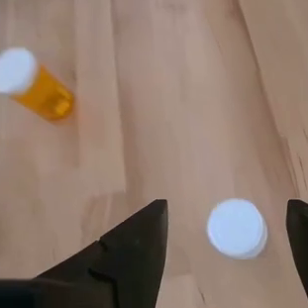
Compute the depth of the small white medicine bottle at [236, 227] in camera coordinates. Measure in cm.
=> Estimated at 17.8 centimeters.
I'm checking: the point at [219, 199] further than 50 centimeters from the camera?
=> Nope.
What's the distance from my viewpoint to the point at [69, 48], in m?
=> Roughly 0.378 meters.
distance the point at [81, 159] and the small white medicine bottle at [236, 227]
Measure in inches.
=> Best guess: 7.2 inches.
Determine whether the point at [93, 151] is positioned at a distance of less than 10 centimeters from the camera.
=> Nope.
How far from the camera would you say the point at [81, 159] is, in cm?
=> 31.6 centimeters.
